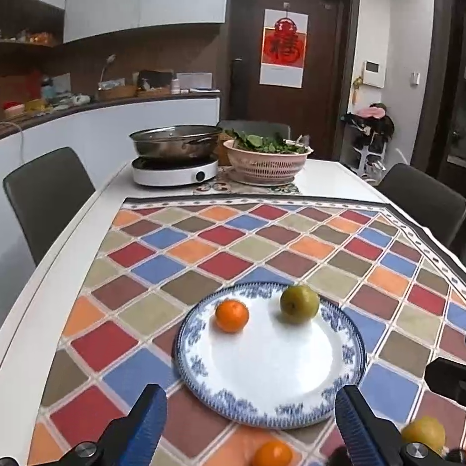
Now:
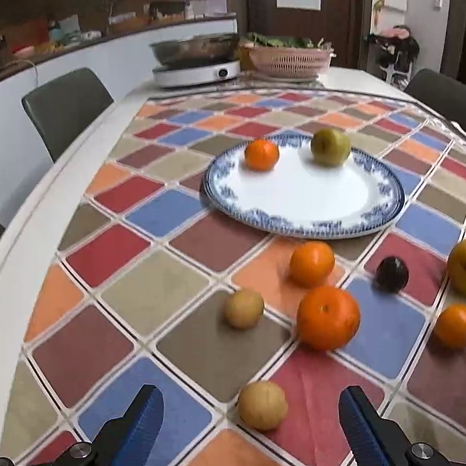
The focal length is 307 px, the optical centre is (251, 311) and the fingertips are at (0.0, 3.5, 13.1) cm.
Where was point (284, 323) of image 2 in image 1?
out of view
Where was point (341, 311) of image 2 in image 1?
out of view
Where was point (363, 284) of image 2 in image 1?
out of view
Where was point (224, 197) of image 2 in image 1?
[194, 373]
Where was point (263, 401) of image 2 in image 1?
out of view
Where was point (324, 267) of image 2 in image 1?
[283, 462]
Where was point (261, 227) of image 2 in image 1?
[229, 416]
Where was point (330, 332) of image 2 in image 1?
out of view
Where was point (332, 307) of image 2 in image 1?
out of view
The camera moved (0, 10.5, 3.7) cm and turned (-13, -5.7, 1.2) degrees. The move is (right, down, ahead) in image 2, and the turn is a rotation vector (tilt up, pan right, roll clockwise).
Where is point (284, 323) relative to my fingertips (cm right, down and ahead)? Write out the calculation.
In image 1: out of view, so can't triangulate
Depth by eye ≈ 21.2 cm
Right of the camera = (x − centre x) × depth ÷ focal length = (284 − 251) × 21.2 ÷ 307 = 2.3 cm
Down from the camera = (y − centre y) × depth ÷ focal length = (323 − 311) × 21.2 ÷ 307 = 0.8 cm
Offset = (right, down, depth) − fingertips = (2.3, 0.8, 21.2) − (0.0, 3.5, 13.1) = (2.3, -2.7, 8.1) cm
Between the fingers? no
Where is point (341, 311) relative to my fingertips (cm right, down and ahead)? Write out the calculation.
In image 1: out of view, so can't triangulate
Depth by eye ≈ 17.7 cm
Right of the camera ≈ 5.4 cm
Down from the camera ≈ 0.0 cm
Offset = (right, down, depth) − fingertips = (5.4, 0.0, 17.7) − (0.0, 3.5, 13.1) = (5.4, -3.5, 4.6) cm
Between the fingers? no
